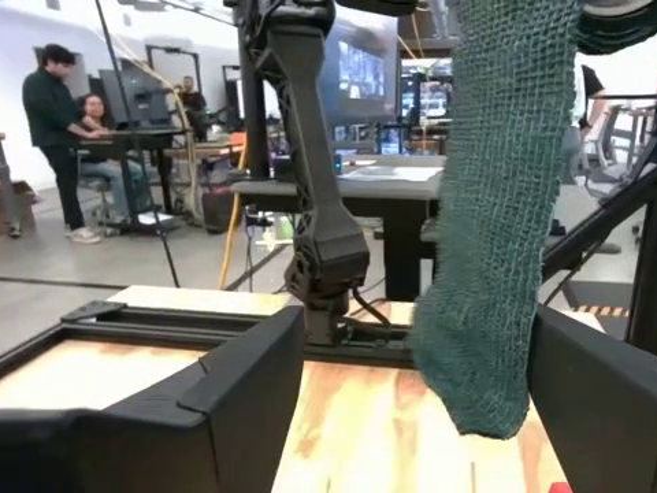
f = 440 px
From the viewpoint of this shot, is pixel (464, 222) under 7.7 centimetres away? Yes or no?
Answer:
no
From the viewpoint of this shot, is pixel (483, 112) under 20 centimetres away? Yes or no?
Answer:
yes
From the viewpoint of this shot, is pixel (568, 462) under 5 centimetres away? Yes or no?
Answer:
no
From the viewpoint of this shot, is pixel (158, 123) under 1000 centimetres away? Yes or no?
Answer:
yes
